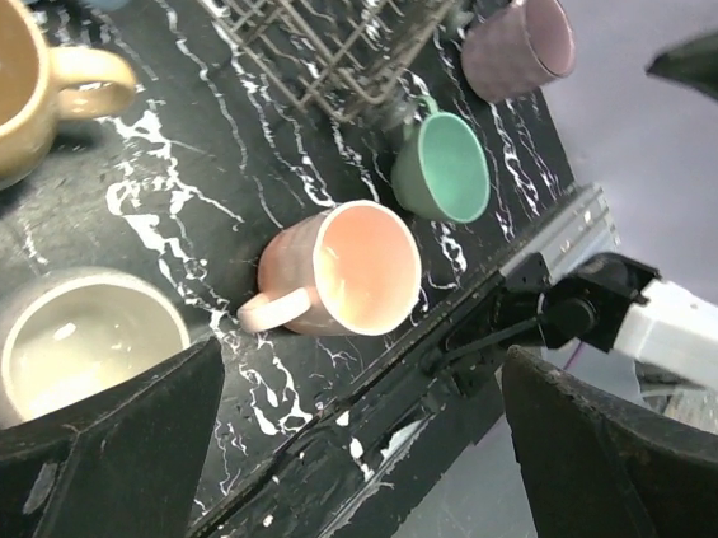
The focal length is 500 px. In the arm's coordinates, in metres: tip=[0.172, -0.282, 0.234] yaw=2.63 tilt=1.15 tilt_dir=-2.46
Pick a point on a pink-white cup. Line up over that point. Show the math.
Pink-white cup: pixel (339, 274)
Spot straight below the gripper: (146, 355)
Offset right in the picture ≈ 0.130 m
Offset up in the picture ≈ 0.064 m
Picture right, in the arm's axes = (cos(yaw), sin(yaw)) = (cos(2.63), sin(2.63)) = (-0.872, 0.490)
Picture up, in the arm's axes = (-sin(yaw), cos(yaw)) = (-0.490, -0.872)
Move = offset right × picture right + offset up × picture up = 0.130 × (-0.872, 0.490) + 0.064 × (-0.490, -0.872) = (-0.145, 0.008) m
New position = tip + move = (0.172, -0.282) + (-0.145, 0.008) = (0.027, -0.274) m
Length of the move = √((-0.145)² + 0.008²) = 0.145 m
Lined up to begin with (within 0.02 m)? 0.145 ≥ 0.02, so no
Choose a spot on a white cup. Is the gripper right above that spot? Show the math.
White cup: pixel (79, 331)
Spot straight below the gripper: (146, 355)
Offset right in the picture ≈ -0.040 m
Offset up in the picture ≈ 0.013 m
Picture right, in the arm's axes = (cos(yaw), sin(yaw)) = (cos(2.63), sin(2.63)) = (-0.872, 0.490)
Picture up, in the arm's axes = (-sin(yaw), cos(yaw)) = (-0.490, -0.872)
Move = offset right × picture right + offset up × picture up = -0.040 × (-0.872, 0.490) + 0.013 × (-0.490, -0.872) = (0.029, -0.031) m
New position = tip + move = (0.172, -0.282) + (0.029, -0.031) = (0.201, -0.313) m
Length of the move = √(0.029² + (-0.031)²) = 0.042 m
Lined up (within 0.02 m)? 0.042 ≥ 0.02, so no
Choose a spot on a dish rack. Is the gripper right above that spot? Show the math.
Dish rack: pixel (333, 45)
Spot straight below the gripper: (146, 355)
Offset right in the picture ≈ 0.134 m
Offset up in the picture ≈ 0.269 m
Picture right, in the arm's axes = (cos(yaw), sin(yaw)) = (cos(2.63), sin(2.63)) = (-0.872, 0.490)
Picture up, in the arm's axes = (-sin(yaw), cos(yaw)) = (-0.490, -0.872)
Move = offset right × picture right + offset up × picture up = 0.134 × (-0.872, 0.490) + 0.269 × (-0.490, -0.872) = (-0.249, -0.169) m
New position = tip + move = (0.172, -0.282) + (-0.249, -0.169) = (-0.077, -0.451) m
Length of the move = √((-0.249)² + (-0.169)²) = 0.301 m
Lined up (within 0.02 m)? 0.301 ≥ 0.02, so no
